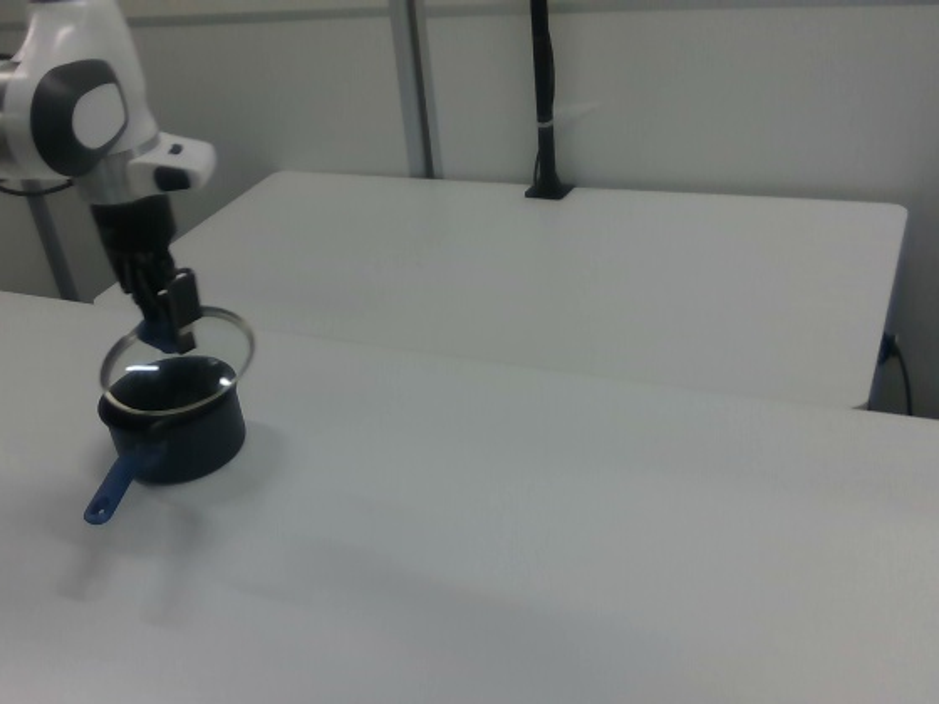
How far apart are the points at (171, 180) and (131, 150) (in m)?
0.044
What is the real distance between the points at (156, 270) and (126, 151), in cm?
12.4
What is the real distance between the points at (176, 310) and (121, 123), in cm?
19.9
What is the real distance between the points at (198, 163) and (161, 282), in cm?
13.4
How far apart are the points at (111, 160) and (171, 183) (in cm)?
5.7
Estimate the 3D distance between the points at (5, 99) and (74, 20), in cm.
9.7
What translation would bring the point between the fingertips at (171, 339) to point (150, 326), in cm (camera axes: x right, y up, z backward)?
-2.5, 1.5, -0.8
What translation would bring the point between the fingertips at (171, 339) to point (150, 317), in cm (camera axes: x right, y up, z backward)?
-2.4, 2.4, -0.4
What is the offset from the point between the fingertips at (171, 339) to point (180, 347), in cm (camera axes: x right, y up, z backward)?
1.6, -1.1, 3.1
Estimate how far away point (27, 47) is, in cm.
83.9
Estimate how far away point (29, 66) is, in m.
0.825
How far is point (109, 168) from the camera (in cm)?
92.9
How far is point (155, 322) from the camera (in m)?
1.101
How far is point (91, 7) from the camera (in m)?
0.861
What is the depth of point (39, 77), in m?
0.814
